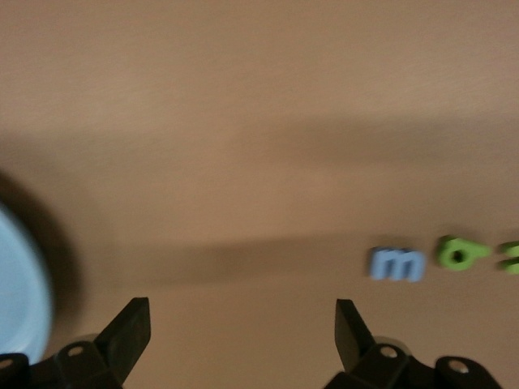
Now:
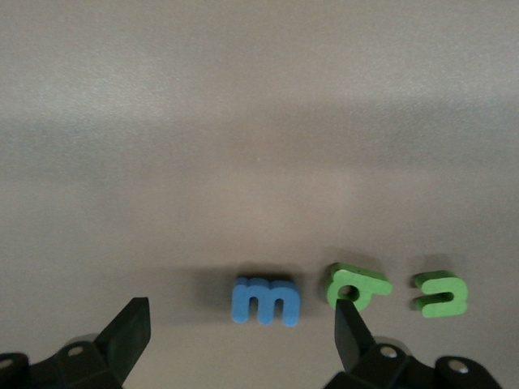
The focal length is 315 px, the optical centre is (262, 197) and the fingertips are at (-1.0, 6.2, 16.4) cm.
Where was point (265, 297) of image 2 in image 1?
[398, 259]
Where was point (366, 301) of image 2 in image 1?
[470, 263]
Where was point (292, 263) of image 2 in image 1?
[416, 235]
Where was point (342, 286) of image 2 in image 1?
[452, 252]
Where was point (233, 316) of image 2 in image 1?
[373, 274]
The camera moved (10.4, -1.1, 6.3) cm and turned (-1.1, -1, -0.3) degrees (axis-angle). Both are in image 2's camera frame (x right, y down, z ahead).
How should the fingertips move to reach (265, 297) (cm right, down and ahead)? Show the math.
In image 1: (398, 259)
Lens distortion: small
Corrected for the turn = (398, 259) rotated by (1.1, 1, 0.3) degrees = (404, 254)
Shift in x = 404 − 265 = 139 px
Pixels from centre = 404 − 262 = 142 px
Depth = (focal length × move right − pixels from centre × move ahead) ÷ shift = (315 × 10.4 − 142 × 6.3) ÷ 139 = (3276 − 894.6) ÷ 139 = 2381.4 ÷ 139 = 17.1 cm
Right of the camera = (x − centre x) × depth ÷ focal length = (265 − 262) × 17.1 ÷ 315 = 0.2 cm
Down from the camera = (y − centre y) × depth ÷ focal length = (297 − 197) × 17.1 ÷ 315 = 5.4 cm
Offset = (right, down, depth) − fingertips = (0.2, 5.4, 17.1) − (-1.0, 6.2, 16.4) = (1.2, -0.8, 0.7) cm
Would closing now pinch that exact spot? maybe
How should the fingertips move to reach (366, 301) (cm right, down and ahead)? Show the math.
In image 1: (470, 263)
Lens distortion: small
Corrected for the turn = (470, 263) rotated by (1.1, 1, 0.3) degrees = (477, 259)
Shift in x = 477 − 366 = 111 px
Pixels from centre = 477 − 262 = 215 px
Depth = (focal length × move right − pixels from centre × move ahead) ÷ shift = (315 × 10.4 − 215 × 6.3) ÷ 111 = (3276 − 1354.5) ÷ 111 = 1921.5 ÷ 111 = 17.3 cm
Right of the camera = (x − centre x) × depth ÷ focal length = (366 − 262) × 17.3 ÷ 315 = 5.7 cm
Down from the camera = (y − centre y) × depth ÷ focal length = (301 − 197) × 17.3 ÷ 315 = 5.7 cm
Offset = (right, down, depth) − fingertips = (5.7, 5.7, 17.3) − (-1.0, 6.2, 16.4) = (6.7, -0.5, 0.9) cm
Would closing now pinch that exact spot? no
